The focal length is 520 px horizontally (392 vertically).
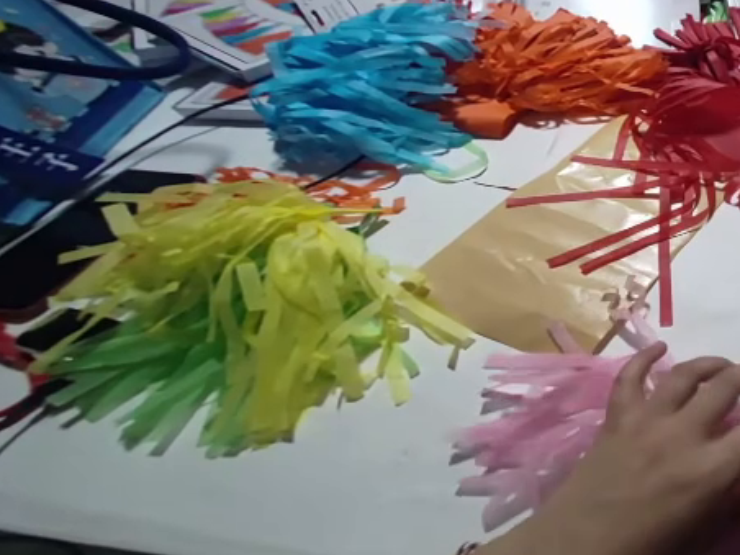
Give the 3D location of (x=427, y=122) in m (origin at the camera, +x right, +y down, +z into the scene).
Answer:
(0.025, -0.189, 0.558)

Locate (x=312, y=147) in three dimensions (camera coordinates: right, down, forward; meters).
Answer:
(-0.061, -0.156, 0.595)

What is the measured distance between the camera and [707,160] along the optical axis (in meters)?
0.402

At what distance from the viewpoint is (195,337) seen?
1.628ft

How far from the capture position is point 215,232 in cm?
47.6

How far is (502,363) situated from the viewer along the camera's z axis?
0.403 metres

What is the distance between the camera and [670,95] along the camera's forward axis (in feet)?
1.378

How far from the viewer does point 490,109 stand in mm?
548

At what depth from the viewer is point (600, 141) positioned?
18.76 inches

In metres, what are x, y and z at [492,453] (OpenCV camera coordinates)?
(0.063, 0.138, 0.368)

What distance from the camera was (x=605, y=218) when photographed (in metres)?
0.425

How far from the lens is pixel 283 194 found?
484mm
